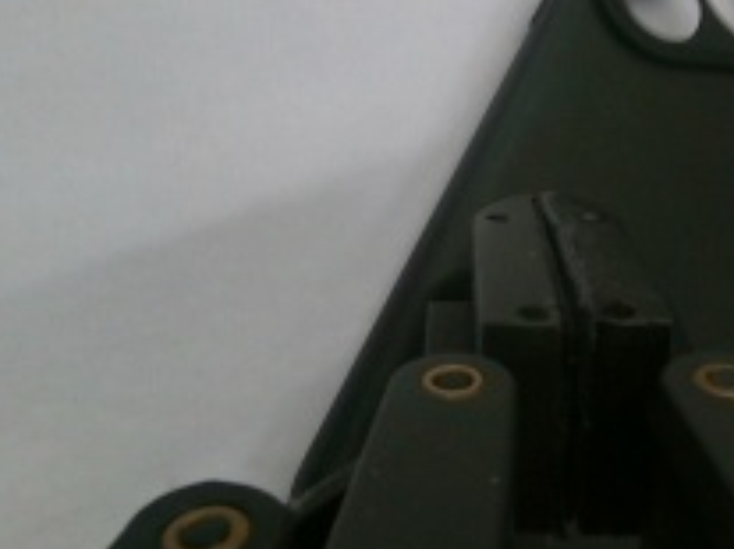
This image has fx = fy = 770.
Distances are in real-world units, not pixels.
What is the distance between the point at (x=732, y=260) and the point at (x=611, y=313), measured point to point? Answer in a sentence. My estimate is 2 in.
How far from the camera would you say the point at (x=420, y=398) is? Tell me briefly. Maybe 3 in.
Which is at a greater distance from the camera, the point at (x=650, y=171) or the point at (x=700, y=426)? Tell me briefly. Probably the point at (x=650, y=171).
What is the depth value of the point at (x=186, y=345)? Tell me briefly. 4 in from the camera.
What's the distance to the point at (x=732, y=260) from the camera position? Tell me briefly. About 5 in.
